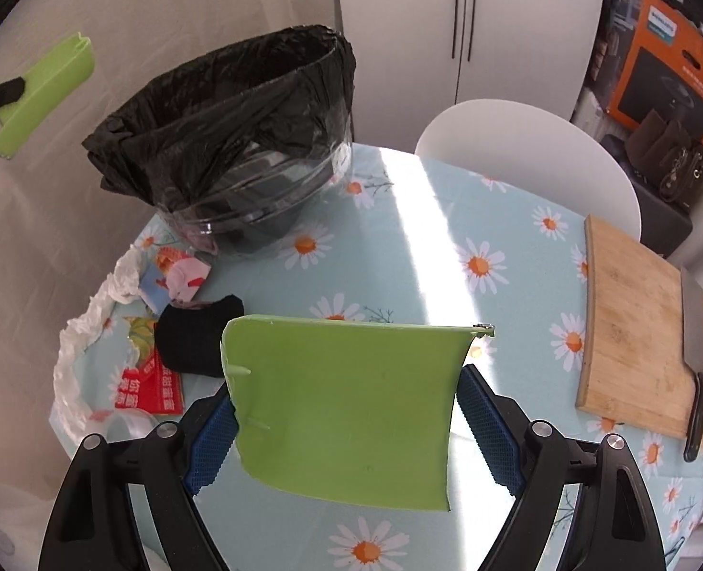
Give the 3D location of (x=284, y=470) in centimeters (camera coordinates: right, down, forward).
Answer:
(-2.9, 8.0, 10.7)

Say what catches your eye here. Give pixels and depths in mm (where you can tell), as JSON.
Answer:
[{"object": "pink wrapper", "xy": [184, 274], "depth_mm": 281}, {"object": "daisy tablecloth", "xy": [399, 241], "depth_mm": 305}, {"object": "cleaver", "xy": [696, 336]}, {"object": "white chair", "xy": [518, 150], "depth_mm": 352}, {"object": "wooden cutting board", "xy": [639, 327]}, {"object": "bin", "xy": [237, 132], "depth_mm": 158}]

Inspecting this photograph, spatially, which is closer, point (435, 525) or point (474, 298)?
point (435, 525)

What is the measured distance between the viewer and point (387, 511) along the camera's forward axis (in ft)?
0.606

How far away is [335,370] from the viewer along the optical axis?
4.16 inches

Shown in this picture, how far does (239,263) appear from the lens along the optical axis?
0.309 m

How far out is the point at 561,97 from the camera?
74.7 centimetres

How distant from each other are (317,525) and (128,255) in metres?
0.364

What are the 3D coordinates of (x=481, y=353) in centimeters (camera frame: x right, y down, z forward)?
(11.7, 6.1, 24.1)

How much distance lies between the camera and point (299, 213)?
10.83 inches

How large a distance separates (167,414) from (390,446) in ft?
0.787

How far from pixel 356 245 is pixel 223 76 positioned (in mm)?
286

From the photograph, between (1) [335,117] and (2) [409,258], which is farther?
(2) [409,258]

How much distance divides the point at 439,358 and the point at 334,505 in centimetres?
18.1

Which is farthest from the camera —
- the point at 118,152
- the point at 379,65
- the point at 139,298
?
the point at 379,65

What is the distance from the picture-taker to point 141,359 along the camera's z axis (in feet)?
0.817

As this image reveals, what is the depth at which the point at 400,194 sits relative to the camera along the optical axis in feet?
1.108

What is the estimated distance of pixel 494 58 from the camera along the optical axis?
768mm
